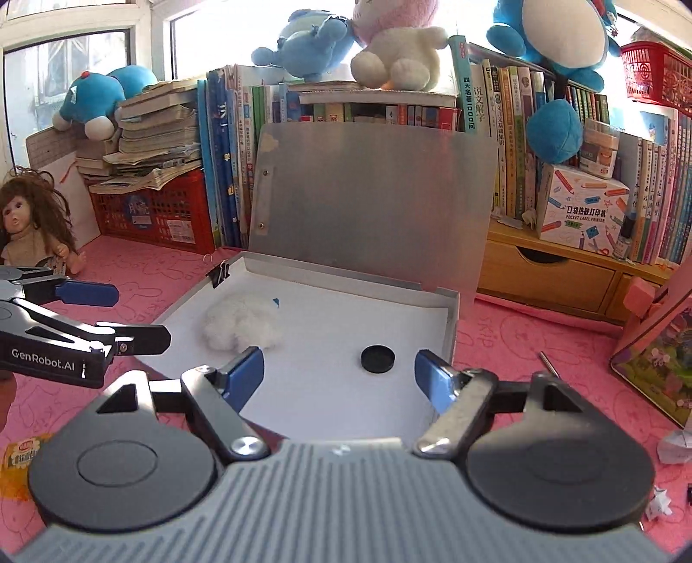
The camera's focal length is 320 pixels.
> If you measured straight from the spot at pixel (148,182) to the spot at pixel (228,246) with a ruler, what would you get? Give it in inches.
7.1 in
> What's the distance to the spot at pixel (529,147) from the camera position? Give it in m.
0.350 m
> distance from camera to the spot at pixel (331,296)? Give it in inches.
15.7 in
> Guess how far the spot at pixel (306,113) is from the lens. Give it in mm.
400 mm
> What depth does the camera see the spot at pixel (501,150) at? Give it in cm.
37.1 cm
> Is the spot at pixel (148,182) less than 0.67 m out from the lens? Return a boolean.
true
